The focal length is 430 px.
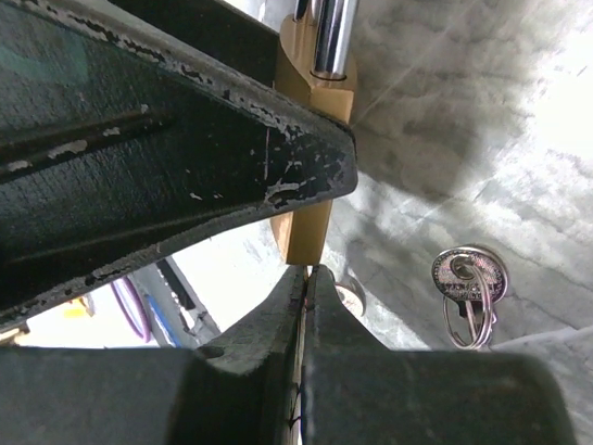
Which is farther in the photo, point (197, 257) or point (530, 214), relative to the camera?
point (197, 257)

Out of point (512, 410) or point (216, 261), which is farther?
point (216, 261)

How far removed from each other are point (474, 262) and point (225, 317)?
0.198m

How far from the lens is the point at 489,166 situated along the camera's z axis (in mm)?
99

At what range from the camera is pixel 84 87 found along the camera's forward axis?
0.226 ft

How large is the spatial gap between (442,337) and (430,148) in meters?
0.059

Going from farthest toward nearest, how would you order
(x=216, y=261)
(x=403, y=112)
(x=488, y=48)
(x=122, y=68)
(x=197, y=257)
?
(x=197, y=257) > (x=216, y=261) > (x=403, y=112) > (x=488, y=48) > (x=122, y=68)

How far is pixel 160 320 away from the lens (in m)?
0.404

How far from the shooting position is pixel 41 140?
70 millimetres

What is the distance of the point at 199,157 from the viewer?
0.078 metres

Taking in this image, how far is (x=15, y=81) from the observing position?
0.220 feet

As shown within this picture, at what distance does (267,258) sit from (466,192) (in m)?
0.116

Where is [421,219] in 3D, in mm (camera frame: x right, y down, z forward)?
(36, -1, 121)

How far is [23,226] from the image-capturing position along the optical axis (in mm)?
78

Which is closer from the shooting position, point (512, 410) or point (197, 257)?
point (512, 410)

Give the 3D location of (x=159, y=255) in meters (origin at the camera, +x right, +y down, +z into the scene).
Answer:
(-0.026, 0.006, 0.083)

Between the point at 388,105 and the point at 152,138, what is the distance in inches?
2.71

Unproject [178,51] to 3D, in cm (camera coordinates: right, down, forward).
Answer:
(-1.8, -2.7, 6.7)

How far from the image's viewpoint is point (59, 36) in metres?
0.064

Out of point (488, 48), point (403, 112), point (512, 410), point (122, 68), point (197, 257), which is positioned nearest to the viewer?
point (512, 410)

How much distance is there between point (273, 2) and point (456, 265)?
0.342ft

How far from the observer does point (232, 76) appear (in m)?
0.071

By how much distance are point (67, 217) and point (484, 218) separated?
0.302 ft
